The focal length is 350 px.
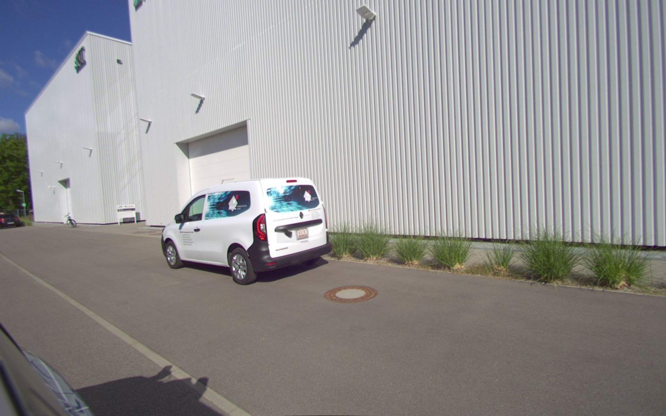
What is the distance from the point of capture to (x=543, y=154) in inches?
278

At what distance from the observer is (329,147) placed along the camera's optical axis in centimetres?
1077

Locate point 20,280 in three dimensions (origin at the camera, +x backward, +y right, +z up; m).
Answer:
(-7.69, -6.83, -1.60)

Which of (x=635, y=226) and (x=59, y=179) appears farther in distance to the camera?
(x=59, y=179)

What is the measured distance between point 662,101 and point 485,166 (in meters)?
2.98

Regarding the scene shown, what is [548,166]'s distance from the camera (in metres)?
6.96

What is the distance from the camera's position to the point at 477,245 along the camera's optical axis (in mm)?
5768

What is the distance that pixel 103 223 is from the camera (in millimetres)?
26754

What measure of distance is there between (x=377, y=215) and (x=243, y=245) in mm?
4678

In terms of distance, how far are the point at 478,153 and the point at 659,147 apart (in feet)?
9.82

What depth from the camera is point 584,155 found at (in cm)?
663

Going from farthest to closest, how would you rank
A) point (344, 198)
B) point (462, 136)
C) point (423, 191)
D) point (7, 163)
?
point (7, 163) > point (344, 198) > point (423, 191) > point (462, 136)

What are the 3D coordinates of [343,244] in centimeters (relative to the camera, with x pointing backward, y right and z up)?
(-742, 34, -79)

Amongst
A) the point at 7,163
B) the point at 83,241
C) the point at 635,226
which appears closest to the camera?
the point at 635,226

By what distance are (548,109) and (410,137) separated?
3071 millimetres

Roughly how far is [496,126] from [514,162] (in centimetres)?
85

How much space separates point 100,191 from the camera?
87.7 feet

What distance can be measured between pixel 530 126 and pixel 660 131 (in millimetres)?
1964

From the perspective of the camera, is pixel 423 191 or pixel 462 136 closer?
pixel 462 136

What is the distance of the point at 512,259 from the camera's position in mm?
5322

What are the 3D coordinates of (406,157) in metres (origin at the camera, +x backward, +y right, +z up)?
(-9.03, 2.05, 1.24)

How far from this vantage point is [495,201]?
7.62m
